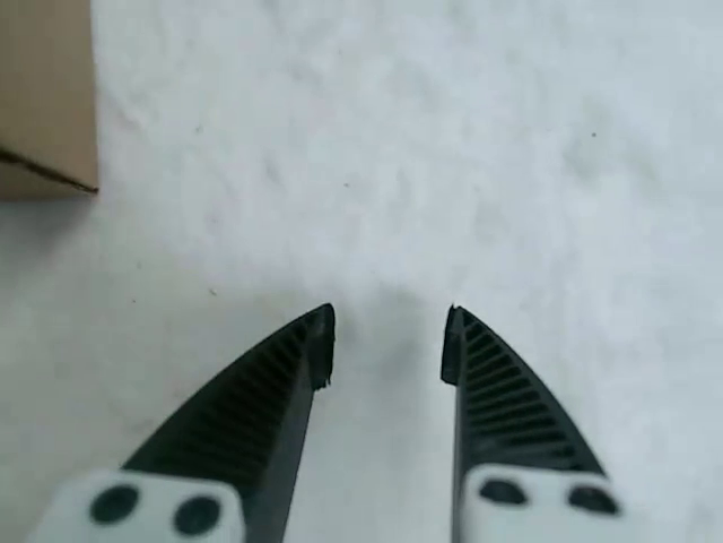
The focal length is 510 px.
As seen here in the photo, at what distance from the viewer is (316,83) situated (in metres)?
0.165

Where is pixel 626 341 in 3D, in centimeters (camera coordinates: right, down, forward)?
(8.5, 2.4, 16.2)

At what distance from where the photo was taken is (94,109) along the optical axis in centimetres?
15.7

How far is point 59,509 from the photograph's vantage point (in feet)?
0.240

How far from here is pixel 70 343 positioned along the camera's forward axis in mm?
157

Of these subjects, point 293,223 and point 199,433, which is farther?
point 293,223

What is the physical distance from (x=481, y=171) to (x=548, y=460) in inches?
4.01

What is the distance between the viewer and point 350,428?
0.158 metres

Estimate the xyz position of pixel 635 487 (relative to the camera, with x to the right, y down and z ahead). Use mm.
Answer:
(87, 69, 159)

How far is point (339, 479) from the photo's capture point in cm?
15.7

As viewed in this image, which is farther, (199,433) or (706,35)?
(706,35)

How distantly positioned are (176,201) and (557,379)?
0.131 meters

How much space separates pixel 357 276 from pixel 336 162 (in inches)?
1.46

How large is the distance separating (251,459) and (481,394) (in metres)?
0.046

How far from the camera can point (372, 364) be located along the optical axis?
16.0cm

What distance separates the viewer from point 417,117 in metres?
0.166

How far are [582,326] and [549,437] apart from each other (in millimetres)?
81

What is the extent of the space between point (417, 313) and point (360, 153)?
54 millimetres

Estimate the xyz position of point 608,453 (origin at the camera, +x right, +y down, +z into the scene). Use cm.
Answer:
(7.8, 5.9, 16.0)

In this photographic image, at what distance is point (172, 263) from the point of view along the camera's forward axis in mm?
160
